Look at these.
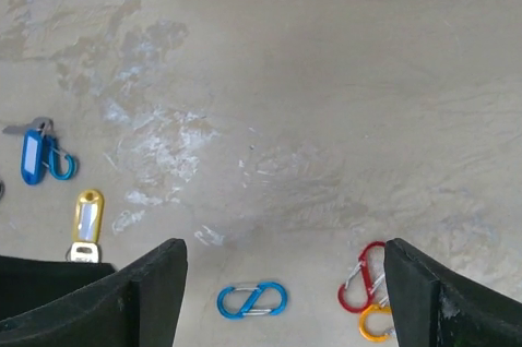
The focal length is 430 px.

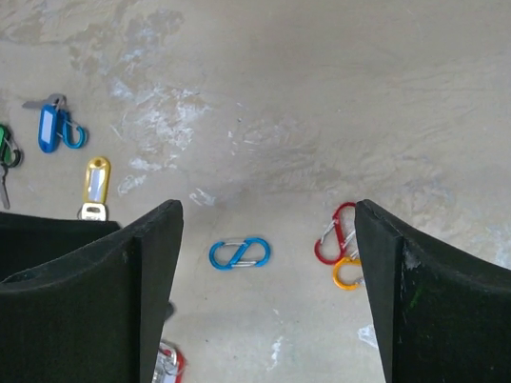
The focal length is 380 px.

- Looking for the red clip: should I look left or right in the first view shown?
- right
